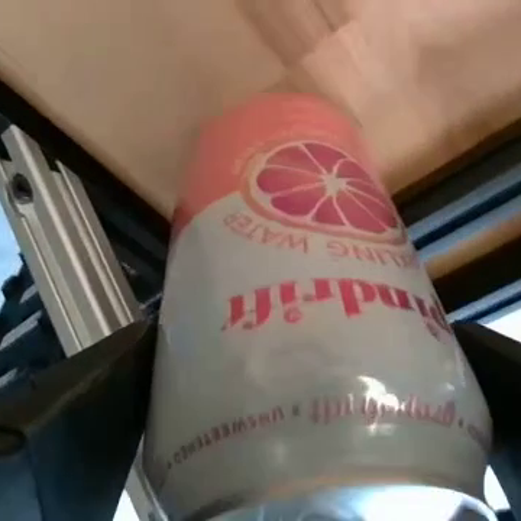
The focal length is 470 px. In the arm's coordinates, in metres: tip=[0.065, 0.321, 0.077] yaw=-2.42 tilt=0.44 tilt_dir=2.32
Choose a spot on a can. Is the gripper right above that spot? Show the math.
Can: at (319, 421)
Where the gripper would land: (298, 155)
Error right in the picture ~ -0.004 m
Error up in the picture ~ 0.027 m (measured parallel to the ground, though from here the point appears below the landing spot)
Picture right, in the arm's axes = (cos(yaw), sin(yaw)) = (cos(-2.42), sin(-2.42)) = (-0.751, -0.661)
Picture up, in the arm's axes = (-sin(yaw), cos(yaw)) = (0.661, -0.751)
Move = error right * picture right + error up * picture up = -0.004 * (-0.751, -0.661) + 0.027 * (0.661, -0.751) = (0.021, -0.018) m
New position = tip + move = (0.065, 0.321) + (0.021, -0.018) = (0.086, 0.303) m
Length of the move = sqrt(0.021**2 + (-0.018)**2) = 0.028 m
Lined up (within 0.02 m)? 0.028 >= 0.02, so no
